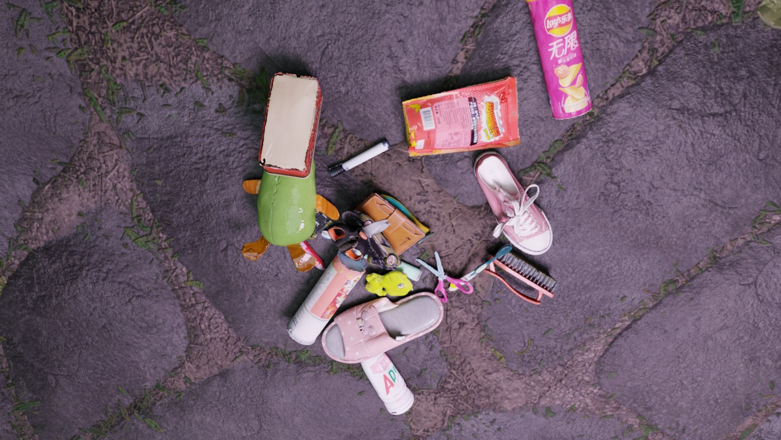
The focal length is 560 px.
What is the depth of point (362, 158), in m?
1.056
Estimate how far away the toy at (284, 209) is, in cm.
105.6
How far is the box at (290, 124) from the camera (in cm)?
97.2
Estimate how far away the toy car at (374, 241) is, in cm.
107.8
